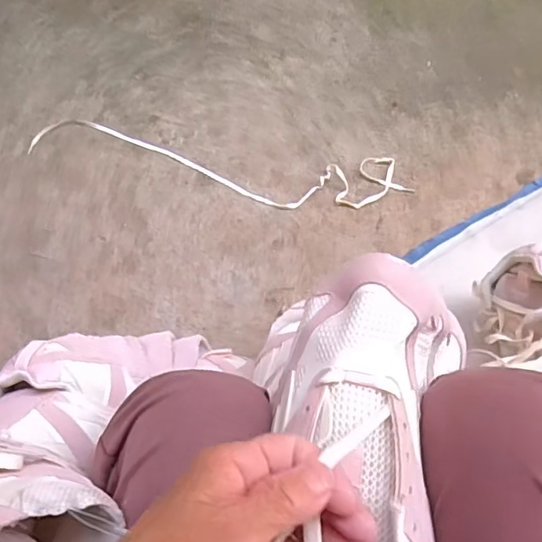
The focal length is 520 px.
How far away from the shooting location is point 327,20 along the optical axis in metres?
1.118

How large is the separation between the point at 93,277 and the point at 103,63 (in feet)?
1.612

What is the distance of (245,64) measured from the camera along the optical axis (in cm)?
107.6

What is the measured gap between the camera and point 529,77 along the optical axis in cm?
105.0

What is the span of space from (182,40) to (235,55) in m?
0.120

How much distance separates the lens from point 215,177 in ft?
3.086

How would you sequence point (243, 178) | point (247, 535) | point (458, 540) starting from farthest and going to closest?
point (243, 178) > point (458, 540) > point (247, 535)

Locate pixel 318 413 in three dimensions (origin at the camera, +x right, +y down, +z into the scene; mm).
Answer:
(28, 83, 304)

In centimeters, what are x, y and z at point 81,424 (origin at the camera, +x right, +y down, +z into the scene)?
(-17.3, 14.1, 47.7)

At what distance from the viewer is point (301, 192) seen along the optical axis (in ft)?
3.009

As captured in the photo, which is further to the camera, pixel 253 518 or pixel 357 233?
pixel 357 233

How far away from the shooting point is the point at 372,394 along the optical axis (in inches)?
12.10

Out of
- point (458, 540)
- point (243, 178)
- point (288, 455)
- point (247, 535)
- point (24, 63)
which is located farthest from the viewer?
point (24, 63)

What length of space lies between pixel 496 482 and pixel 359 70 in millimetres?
929

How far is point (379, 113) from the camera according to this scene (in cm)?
100.1

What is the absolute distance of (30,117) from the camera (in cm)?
100.4

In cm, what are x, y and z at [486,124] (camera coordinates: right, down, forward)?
(40.8, -27.8, 98.6)

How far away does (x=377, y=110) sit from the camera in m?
1.004

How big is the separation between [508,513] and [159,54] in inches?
41.49

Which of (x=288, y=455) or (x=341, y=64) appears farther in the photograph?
(x=341, y=64)

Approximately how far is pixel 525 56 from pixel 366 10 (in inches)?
13.65

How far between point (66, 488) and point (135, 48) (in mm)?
995

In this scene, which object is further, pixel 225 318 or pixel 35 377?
pixel 225 318
